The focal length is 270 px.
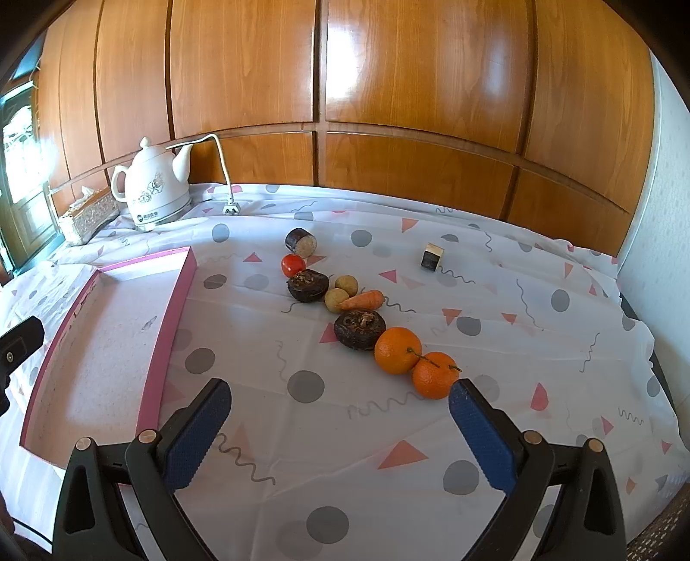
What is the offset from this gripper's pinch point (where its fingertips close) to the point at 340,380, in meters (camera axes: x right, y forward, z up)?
(0.000, 0.090, -0.031)

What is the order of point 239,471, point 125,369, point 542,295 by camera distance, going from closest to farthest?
point 239,471, point 125,369, point 542,295

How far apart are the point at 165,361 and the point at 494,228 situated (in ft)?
1.836

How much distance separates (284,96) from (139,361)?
493 millimetres

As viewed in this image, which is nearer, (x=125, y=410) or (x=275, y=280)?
(x=125, y=410)

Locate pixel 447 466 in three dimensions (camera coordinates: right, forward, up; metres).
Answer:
(0.081, 0.158, -0.122)

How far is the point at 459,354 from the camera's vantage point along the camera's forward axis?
24.4 centimetres

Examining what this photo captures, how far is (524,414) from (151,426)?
321 mm

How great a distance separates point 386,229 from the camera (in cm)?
39.0

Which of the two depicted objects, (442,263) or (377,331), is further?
(442,263)

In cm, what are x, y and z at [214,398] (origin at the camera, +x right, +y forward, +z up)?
(-4.8, 9.0, -3.8)

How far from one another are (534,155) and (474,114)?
5.60 inches

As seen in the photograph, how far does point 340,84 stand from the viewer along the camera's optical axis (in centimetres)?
35.7

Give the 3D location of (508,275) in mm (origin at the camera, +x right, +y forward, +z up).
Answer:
(234, 313, 36)

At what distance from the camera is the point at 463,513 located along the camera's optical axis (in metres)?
0.127

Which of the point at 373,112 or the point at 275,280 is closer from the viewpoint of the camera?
the point at 275,280

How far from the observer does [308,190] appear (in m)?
0.488

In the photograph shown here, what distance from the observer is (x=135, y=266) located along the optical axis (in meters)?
0.303

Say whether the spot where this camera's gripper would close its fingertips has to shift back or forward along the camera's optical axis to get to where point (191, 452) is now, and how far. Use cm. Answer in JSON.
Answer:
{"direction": "back", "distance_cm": 6.2}

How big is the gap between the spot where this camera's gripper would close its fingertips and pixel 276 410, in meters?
0.095

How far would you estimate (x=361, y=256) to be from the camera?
366 mm

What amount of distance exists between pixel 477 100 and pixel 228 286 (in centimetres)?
50.1

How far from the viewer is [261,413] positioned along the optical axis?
0.623ft

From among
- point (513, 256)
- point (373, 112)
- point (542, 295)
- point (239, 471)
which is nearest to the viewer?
point (239, 471)

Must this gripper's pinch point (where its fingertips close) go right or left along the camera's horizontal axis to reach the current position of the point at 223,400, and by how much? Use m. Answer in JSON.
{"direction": "left", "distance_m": 0.049}

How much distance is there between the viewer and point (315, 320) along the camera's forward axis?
0.889 feet

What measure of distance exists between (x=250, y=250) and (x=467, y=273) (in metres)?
0.314
